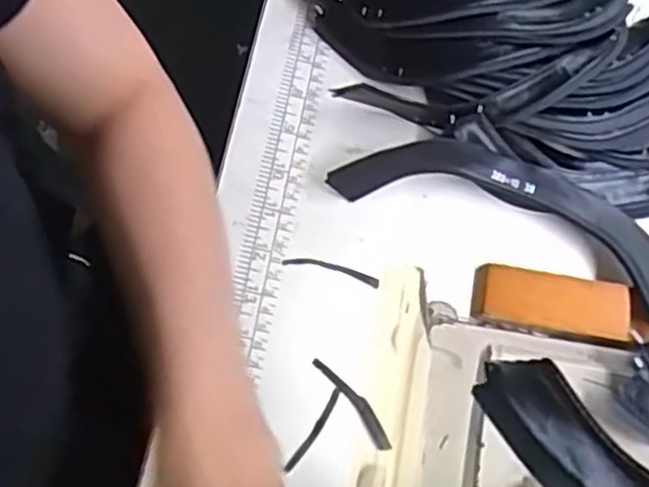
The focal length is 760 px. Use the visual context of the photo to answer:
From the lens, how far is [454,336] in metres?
0.413

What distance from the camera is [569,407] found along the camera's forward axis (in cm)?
23.2

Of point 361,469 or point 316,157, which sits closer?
point 361,469

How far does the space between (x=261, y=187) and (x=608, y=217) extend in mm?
195

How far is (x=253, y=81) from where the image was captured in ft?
1.504

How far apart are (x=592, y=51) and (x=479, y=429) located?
221mm

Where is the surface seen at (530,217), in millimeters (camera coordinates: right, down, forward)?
(118, -15, 440)

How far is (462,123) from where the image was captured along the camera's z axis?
43.4cm

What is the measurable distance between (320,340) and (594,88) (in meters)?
0.209

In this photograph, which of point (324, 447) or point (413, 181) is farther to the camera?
point (413, 181)

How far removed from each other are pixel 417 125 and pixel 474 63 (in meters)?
0.047

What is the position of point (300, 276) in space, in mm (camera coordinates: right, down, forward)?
(-13, 18, 419)

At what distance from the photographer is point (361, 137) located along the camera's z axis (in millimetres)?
455

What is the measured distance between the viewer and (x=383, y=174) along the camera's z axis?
1.413 ft

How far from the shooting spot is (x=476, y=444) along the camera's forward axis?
0.386 meters

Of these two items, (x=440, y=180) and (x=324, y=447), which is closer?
(x=324, y=447)

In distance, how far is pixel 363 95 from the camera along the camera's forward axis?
0.437 metres

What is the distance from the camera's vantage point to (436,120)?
1.455 ft

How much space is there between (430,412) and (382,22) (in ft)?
0.728

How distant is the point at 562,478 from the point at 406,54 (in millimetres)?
283

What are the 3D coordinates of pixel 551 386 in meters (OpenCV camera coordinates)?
(0.069, 0.043, 0.234)
